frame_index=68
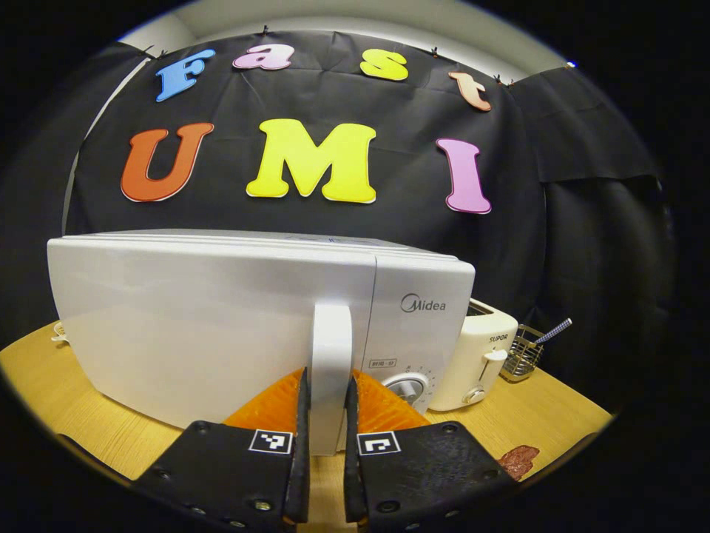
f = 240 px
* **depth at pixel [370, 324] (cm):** 13
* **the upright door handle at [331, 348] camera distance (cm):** 11
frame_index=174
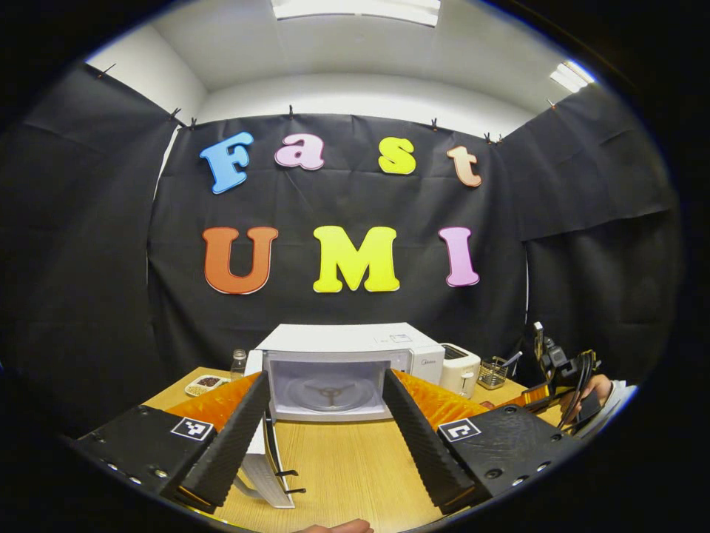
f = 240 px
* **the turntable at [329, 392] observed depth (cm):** 51
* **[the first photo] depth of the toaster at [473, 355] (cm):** 22
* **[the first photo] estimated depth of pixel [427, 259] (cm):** 14
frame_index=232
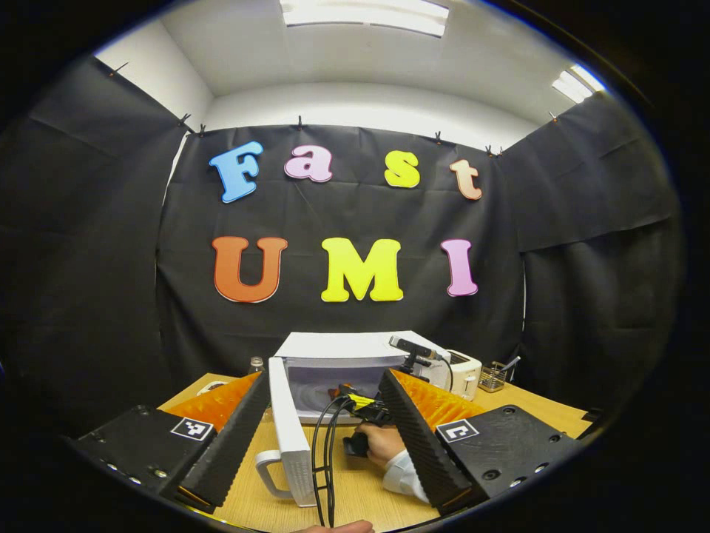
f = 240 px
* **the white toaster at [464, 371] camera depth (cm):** 53
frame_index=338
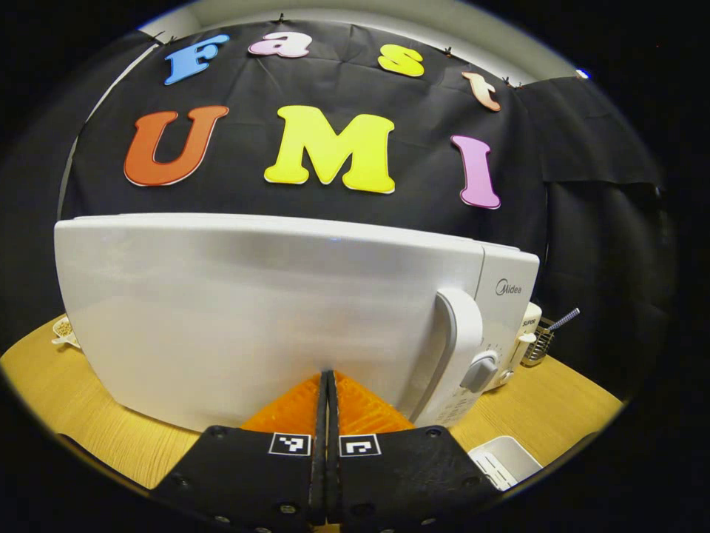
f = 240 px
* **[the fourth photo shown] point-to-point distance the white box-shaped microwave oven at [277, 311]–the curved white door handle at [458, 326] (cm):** 9
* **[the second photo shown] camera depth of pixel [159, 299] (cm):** 67
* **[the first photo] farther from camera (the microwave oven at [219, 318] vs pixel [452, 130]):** pixel [452, 130]
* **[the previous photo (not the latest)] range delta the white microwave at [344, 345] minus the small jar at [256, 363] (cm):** 11
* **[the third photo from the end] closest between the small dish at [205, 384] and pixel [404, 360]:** pixel [404, 360]
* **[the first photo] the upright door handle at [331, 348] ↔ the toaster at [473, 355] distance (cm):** 20
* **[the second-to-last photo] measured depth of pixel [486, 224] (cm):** 103
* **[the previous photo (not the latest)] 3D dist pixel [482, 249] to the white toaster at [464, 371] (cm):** 72
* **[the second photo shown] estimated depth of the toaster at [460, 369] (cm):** 50
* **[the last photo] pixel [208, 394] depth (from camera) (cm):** 12
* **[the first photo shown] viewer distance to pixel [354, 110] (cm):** 56
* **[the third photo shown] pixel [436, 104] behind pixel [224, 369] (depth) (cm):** 53
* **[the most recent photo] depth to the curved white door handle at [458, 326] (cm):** 11
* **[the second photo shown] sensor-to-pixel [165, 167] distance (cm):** 71
